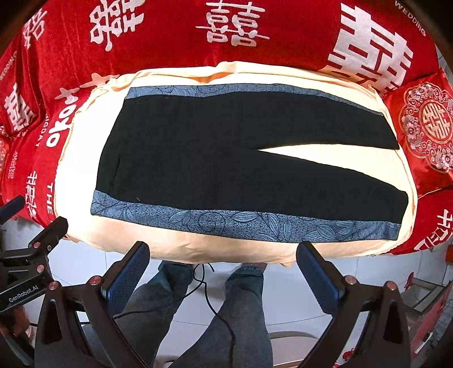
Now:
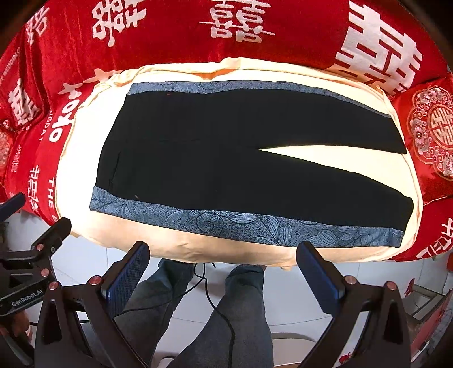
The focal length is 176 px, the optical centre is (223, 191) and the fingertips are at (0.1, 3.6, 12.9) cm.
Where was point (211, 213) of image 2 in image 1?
[213, 213]
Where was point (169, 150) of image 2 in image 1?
[169, 153]
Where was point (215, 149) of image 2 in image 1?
[214, 150]
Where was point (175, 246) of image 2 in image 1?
[176, 247]
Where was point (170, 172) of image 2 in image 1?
[171, 174]
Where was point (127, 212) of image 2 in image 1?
[129, 214]
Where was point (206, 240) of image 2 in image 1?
[208, 239]
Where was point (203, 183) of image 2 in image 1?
[204, 184]
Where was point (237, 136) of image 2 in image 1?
[236, 138]
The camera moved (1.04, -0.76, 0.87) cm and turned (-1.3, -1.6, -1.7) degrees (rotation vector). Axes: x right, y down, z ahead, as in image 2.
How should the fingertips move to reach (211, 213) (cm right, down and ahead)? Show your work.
In image 1: (213, 213)
Lens distortion: small
Without the rotation = (213, 213) rotated by (1.3, 1.6, 1.7) degrees = (217, 209)
Shift in x = 217 - 211 = 6 px, too small to triangulate
Depth ≈ 30.5 cm
Right of the camera = (x - centre x) * depth / focal length = (211 - 223) * 30.5 / 176 = -2.1 cm
Down from the camera = (y - centre y) * depth / focal length = (213 - 191) * 30.5 / 176 = 3.8 cm
From the fingertips = (right, down, depth) - fingertips = (-2.1, 3.8, 30.5) - (0.1, 3.6, 12.9) = (-2.2, 0.2, 17.6) cm
Is that point where the fingertips would close? no
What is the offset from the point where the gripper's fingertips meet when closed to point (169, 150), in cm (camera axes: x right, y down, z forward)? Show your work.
In image 1: (169, 153)
Lens distortion: small
Without the rotation = (169, 153) rotated by (1.3, 1.6, 1.7) degrees = (175, 148)
Shift in x = 175 - 169 = 6 px, too small to triangulate
Depth ≈ 33.2 cm
Right of the camera ≈ -10.8 cm
Down from the camera ≈ -8.2 cm
From the fingertips = (right, down, depth) - fingertips = (-10.8, -8.2, 33.2) - (0.1, 3.6, 12.9) = (-10.9, -11.8, 20.3) cm
Is that point where the fingertips would close? no
